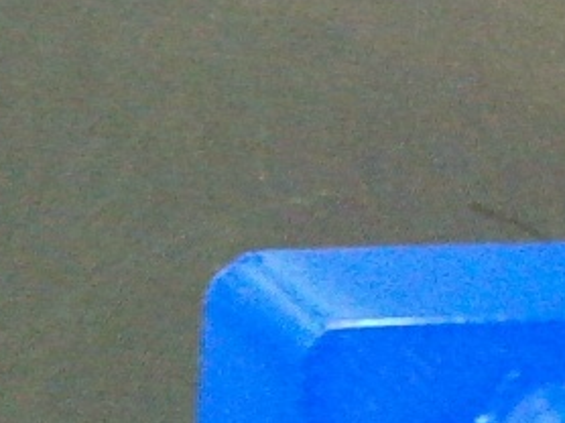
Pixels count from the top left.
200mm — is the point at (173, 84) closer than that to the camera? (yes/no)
No

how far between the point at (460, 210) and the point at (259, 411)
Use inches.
9.6in

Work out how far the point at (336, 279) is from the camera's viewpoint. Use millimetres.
74mm

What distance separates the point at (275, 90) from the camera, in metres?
0.349m

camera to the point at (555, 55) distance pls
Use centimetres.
35.0cm

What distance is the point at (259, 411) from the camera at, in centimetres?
6.7cm

